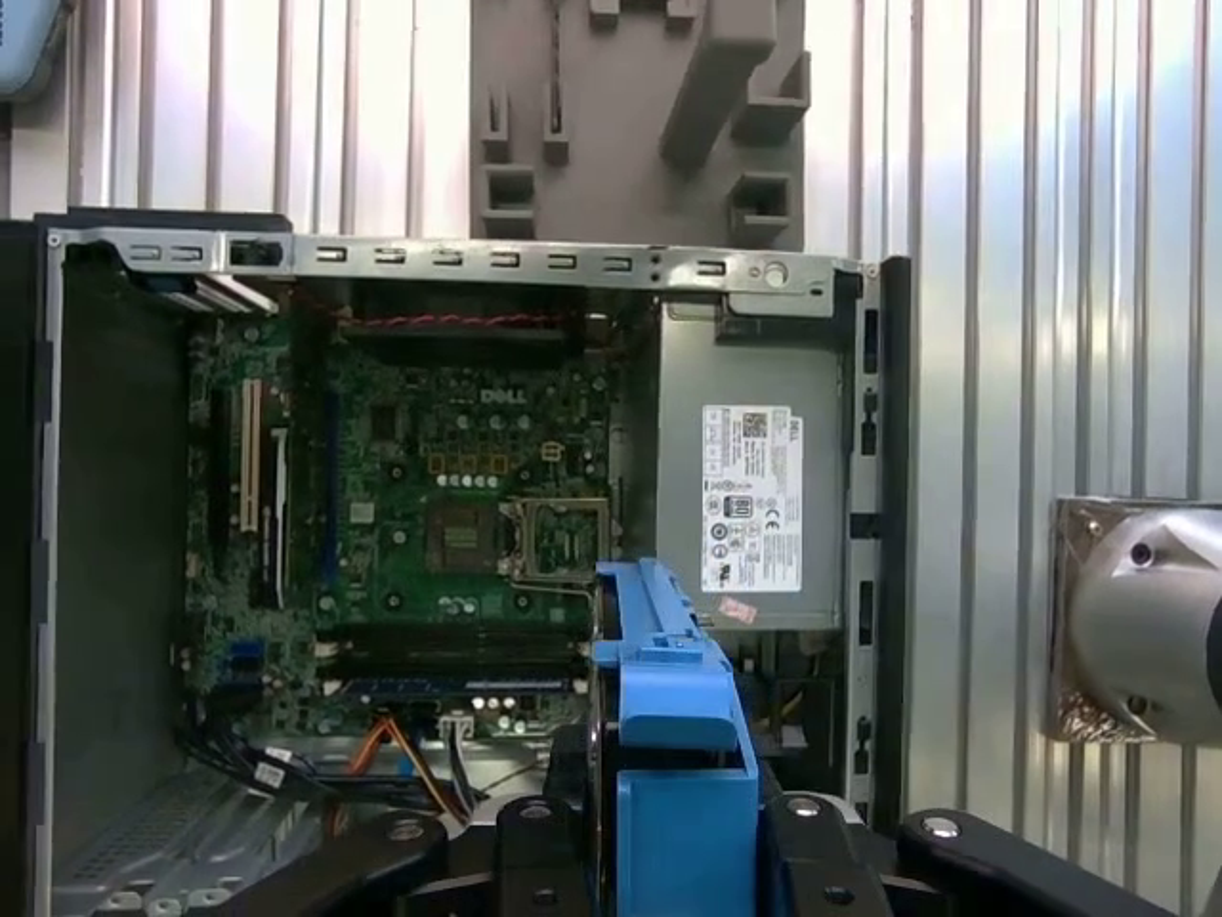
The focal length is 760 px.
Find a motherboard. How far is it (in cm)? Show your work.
Pixel: (401, 530)
Endpoints: (189, 519), (614, 535)
Apparent size = √((614 - 189)² + (535 - 519)²) = 425 px
Actual size ≈ 24.6 cm
Depth = focal length × actual size / apparent size = 760 × 24.6 / 425 = 44.0 cm
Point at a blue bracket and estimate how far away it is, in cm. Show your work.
Pixel: (684, 820)
Endpoints: (619, 744), (747, 732)
Apparent size = √((747 - 619)² + (744 - 732)²) = 129 px
Actual size ≈ 2.1 cm
Depth = focal length × actual size / apparent size = 760 × 2.1 / 129 = 12.4 cm
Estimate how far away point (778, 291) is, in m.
0.305
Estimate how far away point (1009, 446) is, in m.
0.494
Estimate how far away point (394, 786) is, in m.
0.395
